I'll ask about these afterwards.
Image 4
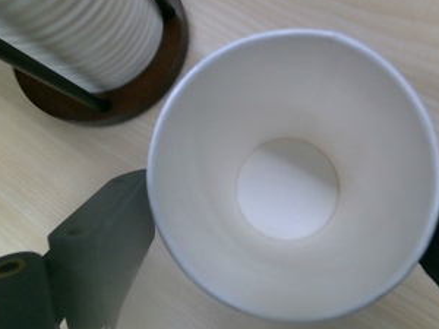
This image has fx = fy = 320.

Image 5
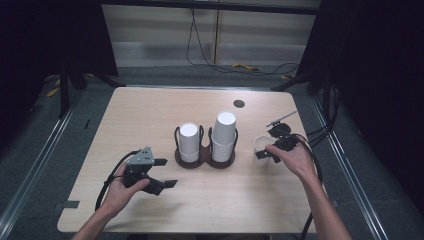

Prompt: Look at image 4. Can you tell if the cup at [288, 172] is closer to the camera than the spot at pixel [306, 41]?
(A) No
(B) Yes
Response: (A) No

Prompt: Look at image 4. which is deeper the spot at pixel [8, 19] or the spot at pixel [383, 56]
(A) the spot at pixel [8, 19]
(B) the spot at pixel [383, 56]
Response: (B) the spot at pixel [383, 56]

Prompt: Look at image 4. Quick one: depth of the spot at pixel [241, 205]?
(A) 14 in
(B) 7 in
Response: (B) 7 in

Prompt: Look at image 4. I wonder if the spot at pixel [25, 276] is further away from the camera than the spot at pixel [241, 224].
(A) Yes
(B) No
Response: (B) No

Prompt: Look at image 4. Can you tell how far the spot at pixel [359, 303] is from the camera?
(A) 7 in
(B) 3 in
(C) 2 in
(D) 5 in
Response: (B) 3 in

